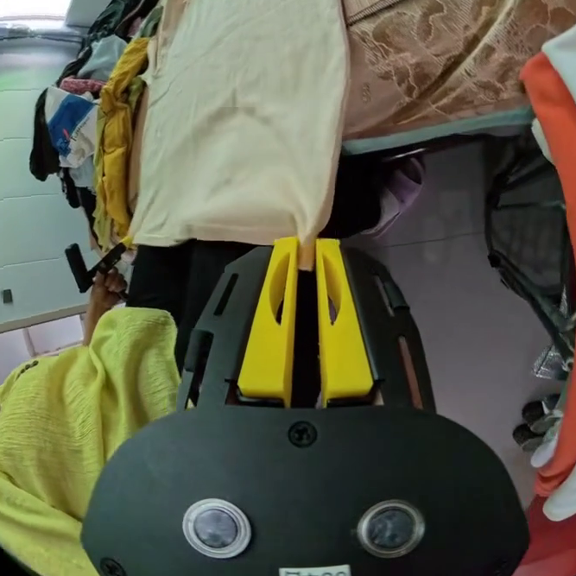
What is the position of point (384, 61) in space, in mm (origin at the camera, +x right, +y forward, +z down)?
(94, 157, -220)

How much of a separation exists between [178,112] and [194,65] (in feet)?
0.337

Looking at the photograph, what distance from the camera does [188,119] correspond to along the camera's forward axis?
33.8 cm

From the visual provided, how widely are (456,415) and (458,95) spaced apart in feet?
2.783

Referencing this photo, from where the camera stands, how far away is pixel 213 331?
78 mm

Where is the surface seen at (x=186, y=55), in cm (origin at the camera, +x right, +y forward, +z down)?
(-23.4, 33.4, -48.2)

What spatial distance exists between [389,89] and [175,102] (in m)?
0.424

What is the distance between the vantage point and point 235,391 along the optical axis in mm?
67

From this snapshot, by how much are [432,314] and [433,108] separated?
58.2cm

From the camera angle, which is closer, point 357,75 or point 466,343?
point 357,75

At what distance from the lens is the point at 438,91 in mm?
160

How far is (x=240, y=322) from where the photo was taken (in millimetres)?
80

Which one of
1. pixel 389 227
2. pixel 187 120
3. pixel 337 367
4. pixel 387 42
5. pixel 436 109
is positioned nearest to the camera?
pixel 337 367

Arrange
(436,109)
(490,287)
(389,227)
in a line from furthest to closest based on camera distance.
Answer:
(389,227) > (490,287) > (436,109)

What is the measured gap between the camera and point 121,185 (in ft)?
2.018

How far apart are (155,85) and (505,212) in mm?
901

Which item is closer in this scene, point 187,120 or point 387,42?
point 387,42

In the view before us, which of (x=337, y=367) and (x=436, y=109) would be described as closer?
(x=337, y=367)

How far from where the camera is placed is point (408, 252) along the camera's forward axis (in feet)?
2.077

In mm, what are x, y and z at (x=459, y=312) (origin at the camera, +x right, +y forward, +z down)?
(472, 565, 81)

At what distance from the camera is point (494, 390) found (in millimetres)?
519

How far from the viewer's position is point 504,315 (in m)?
0.482

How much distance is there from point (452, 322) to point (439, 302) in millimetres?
70
